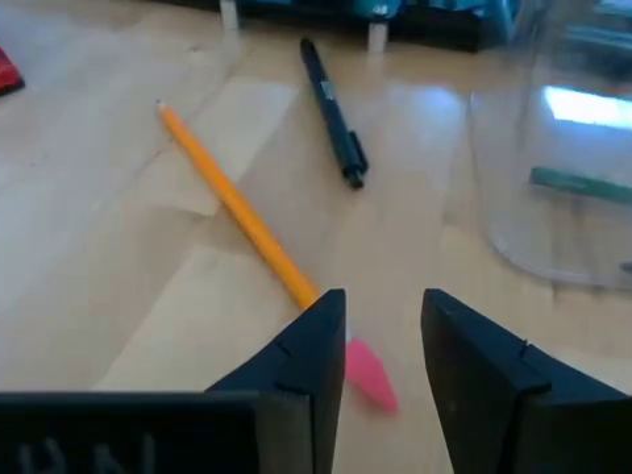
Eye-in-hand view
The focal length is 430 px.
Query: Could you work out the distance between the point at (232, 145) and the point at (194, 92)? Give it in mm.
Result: 60 millimeters
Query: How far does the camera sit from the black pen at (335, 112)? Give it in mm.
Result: 223 millimeters
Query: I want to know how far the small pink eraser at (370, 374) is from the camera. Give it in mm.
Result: 136 millimeters
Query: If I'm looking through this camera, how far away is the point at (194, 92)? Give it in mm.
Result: 257 millimeters
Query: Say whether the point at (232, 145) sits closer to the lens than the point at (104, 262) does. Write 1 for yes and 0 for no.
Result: 0
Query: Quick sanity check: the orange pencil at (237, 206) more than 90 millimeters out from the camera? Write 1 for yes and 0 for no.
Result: 1
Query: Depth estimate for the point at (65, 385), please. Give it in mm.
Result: 139 millimeters
